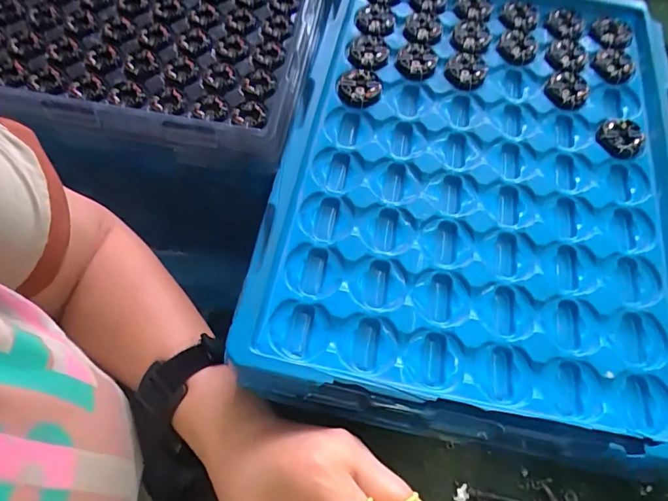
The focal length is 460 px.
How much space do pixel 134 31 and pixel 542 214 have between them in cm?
43.8

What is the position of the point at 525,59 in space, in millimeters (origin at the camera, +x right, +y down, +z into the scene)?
(162, -161, 387)

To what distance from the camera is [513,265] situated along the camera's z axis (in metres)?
0.303

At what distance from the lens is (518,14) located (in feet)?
1.350

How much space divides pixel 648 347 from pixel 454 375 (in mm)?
125

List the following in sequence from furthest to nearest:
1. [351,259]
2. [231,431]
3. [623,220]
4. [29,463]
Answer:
1. [623,220]
2. [351,259]
3. [231,431]
4. [29,463]

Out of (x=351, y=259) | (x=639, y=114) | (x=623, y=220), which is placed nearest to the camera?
(x=351, y=259)

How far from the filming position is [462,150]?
342 millimetres

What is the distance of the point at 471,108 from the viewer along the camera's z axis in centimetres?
35.9

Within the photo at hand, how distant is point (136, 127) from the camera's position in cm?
42.8

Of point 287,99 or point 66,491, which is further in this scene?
point 287,99

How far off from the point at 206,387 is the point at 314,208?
0.131 m

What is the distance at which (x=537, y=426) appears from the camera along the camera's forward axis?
0.817 feet

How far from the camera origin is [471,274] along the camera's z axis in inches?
11.49

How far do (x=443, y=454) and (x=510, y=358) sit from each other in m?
0.073

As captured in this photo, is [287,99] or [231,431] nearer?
[231,431]

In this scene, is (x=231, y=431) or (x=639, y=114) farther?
(x=639, y=114)

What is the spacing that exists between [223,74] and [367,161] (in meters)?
0.218

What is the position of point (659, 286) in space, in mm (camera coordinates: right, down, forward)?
(209, 23, 295)

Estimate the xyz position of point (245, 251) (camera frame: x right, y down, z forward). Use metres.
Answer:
(-0.113, 0.001, 0.586)

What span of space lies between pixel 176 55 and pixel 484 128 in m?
0.317

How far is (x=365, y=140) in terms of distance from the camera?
13.39 inches

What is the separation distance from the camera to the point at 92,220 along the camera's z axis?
36.5 cm
